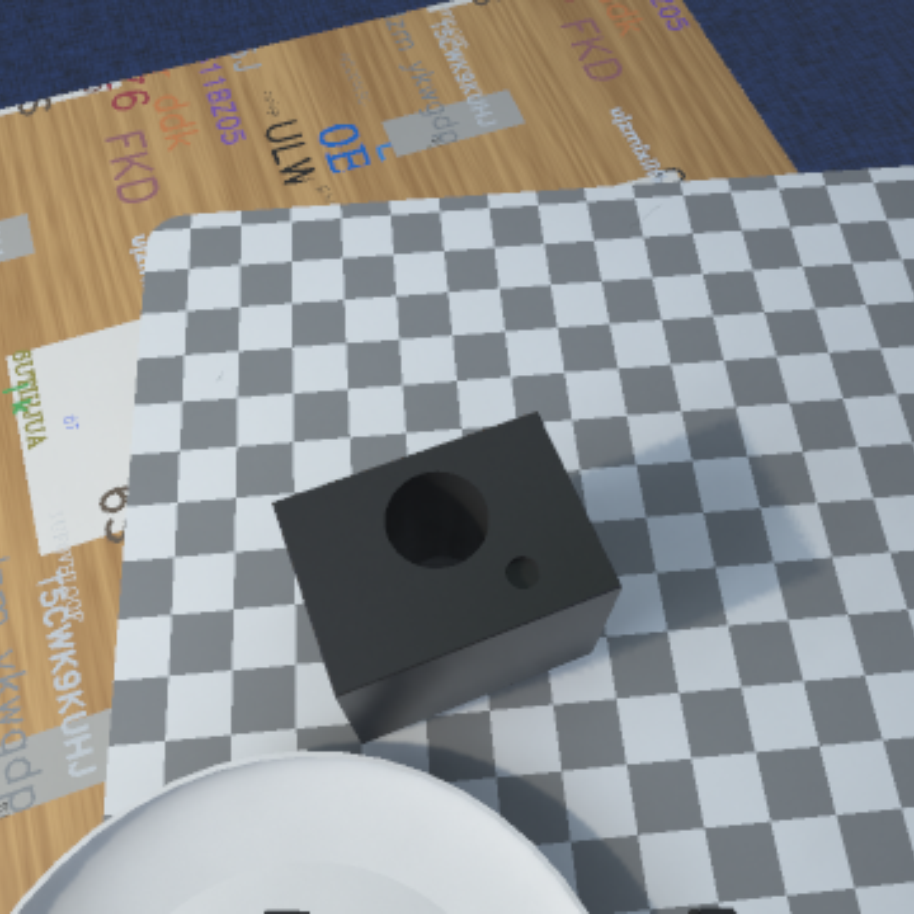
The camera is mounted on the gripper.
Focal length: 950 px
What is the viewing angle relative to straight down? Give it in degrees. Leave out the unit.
26

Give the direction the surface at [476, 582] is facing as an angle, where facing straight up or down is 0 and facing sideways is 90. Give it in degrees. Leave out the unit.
0

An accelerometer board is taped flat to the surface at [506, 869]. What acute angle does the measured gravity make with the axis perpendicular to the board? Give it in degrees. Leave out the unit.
27

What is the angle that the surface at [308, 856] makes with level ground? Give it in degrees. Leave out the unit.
10

